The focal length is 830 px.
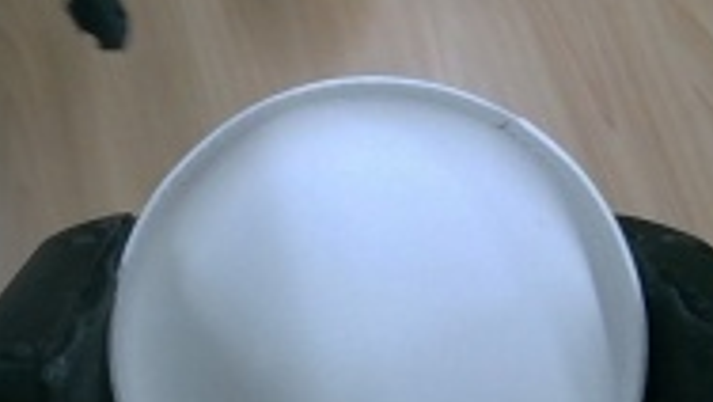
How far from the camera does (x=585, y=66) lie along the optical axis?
0.415 meters

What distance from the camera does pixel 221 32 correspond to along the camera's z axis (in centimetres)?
41.1

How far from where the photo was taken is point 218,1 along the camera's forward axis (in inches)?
16.36

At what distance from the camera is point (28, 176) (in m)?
0.383

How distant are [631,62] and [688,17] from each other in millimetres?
40

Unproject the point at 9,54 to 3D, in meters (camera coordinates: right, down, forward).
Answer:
(-0.173, -0.073, 0.401)

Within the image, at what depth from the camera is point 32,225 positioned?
14.82 inches

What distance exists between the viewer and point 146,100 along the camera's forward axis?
15.65 inches

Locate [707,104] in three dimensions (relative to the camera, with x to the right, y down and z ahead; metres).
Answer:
(0.168, -0.046, 0.412)

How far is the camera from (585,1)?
1.397 feet

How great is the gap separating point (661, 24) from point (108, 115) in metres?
0.277

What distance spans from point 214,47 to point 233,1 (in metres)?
0.027

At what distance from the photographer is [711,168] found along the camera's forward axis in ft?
1.320

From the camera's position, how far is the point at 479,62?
41.3 centimetres

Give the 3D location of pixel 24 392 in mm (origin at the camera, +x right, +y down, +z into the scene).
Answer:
(-27, 16, 65)

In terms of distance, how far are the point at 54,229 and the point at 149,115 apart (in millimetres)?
71
